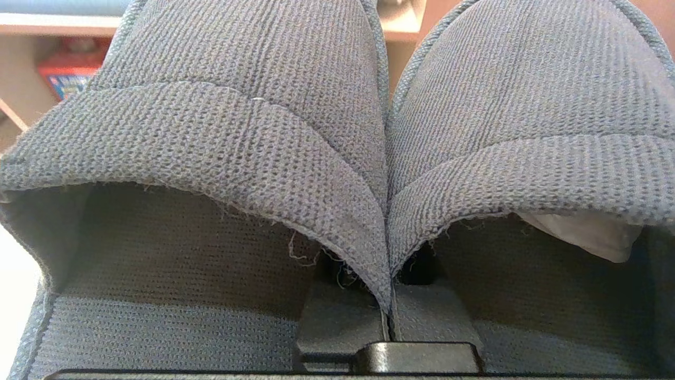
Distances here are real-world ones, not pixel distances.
the spot at x=37, y=87 / the spot at x=101, y=21 distance	33cm.
sensor-to-spot at x=101, y=21 distance	54cm.
the spot at x=37, y=87 camera distance	73cm.
